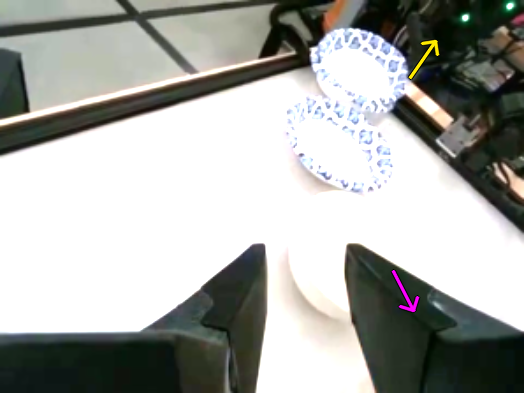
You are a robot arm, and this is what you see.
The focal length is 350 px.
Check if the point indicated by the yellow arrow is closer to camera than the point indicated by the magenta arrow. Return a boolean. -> False
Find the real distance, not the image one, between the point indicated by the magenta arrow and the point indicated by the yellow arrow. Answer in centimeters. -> 62.4 cm
